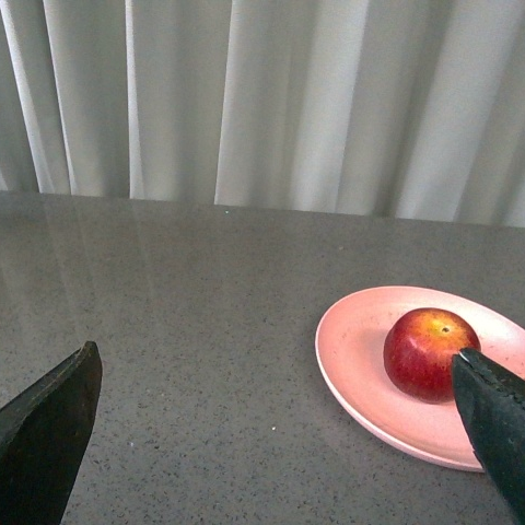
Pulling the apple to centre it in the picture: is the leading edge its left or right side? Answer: Left
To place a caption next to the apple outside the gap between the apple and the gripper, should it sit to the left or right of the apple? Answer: Right
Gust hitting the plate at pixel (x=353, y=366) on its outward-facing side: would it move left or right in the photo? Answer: Left
